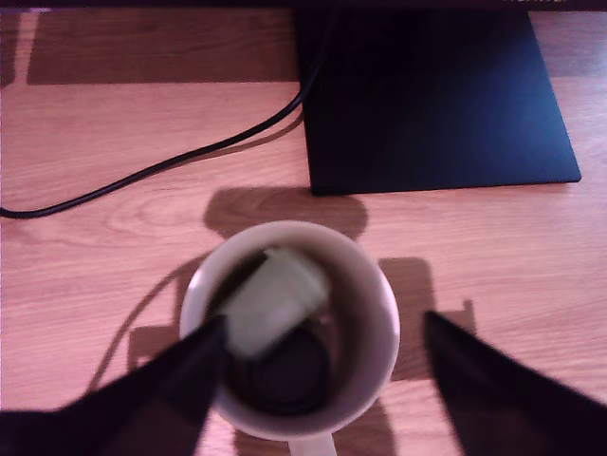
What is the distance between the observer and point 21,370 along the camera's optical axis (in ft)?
0.73

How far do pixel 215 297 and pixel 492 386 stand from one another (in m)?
0.12

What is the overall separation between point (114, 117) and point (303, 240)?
17.2cm

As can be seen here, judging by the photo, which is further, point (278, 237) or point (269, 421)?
point (278, 237)

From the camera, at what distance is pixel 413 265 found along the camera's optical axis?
262mm

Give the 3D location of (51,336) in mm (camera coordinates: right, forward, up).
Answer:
(-133, 230, -58)

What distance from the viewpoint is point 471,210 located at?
279mm

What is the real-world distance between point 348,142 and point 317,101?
0.125 feet

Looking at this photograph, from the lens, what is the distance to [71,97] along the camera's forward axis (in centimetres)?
28.5

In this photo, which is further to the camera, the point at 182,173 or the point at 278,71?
the point at 278,71

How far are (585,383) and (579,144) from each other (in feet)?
0.53

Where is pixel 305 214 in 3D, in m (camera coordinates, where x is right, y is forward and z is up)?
(0.002, 0.268, 0.009)

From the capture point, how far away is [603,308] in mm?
262

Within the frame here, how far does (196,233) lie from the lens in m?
0.26

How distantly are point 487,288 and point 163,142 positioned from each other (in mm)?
221

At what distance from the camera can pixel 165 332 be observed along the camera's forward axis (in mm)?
236

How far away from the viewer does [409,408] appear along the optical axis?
0.23m

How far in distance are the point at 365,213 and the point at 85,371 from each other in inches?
7.10

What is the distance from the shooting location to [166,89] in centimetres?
29.3

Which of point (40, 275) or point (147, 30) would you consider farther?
point (147, 30)

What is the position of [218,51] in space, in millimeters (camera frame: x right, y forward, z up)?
(-60, 309, 126)

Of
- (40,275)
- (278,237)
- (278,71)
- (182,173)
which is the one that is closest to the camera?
(278,237)

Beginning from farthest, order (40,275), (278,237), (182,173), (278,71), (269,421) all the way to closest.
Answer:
(278,71), (182,173), (40,275), (278,237), (269,421)
